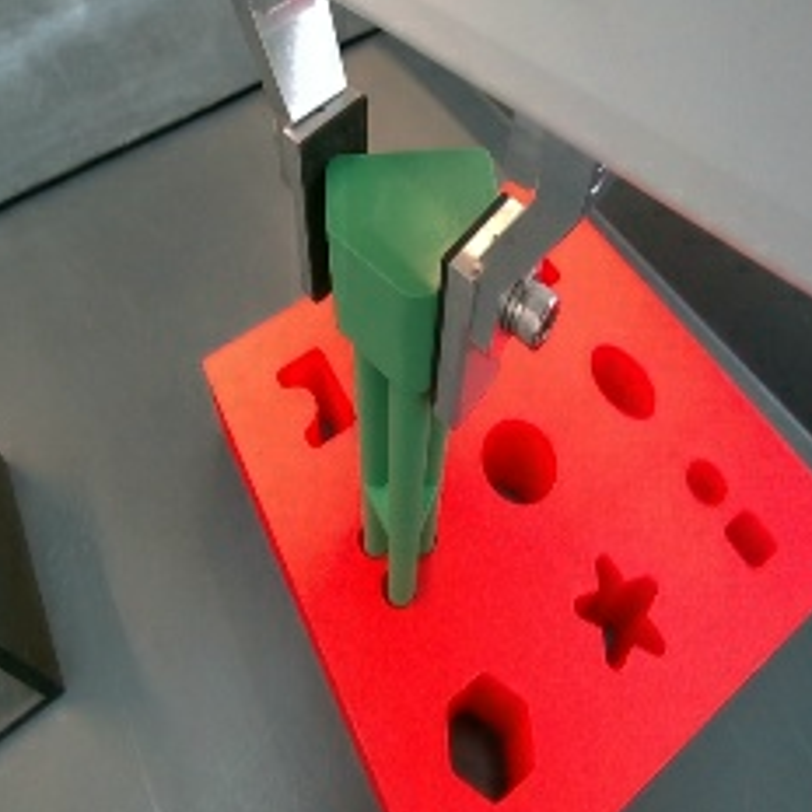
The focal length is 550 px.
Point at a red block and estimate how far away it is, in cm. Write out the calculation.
Pixel: (624, 540)
Endpoints: (312, 640), (782, 441)
Apparent size = sqrt((782 - 312)^2 + (640 - 441)^2) = 510 px
Actual size: about 23.4 cm
Depth = focal length * actual size / apparent size = 550 * 23.4 / 510 = 25.2 cm
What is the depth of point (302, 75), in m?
0.12
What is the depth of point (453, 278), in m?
0.11
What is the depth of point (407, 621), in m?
0.23
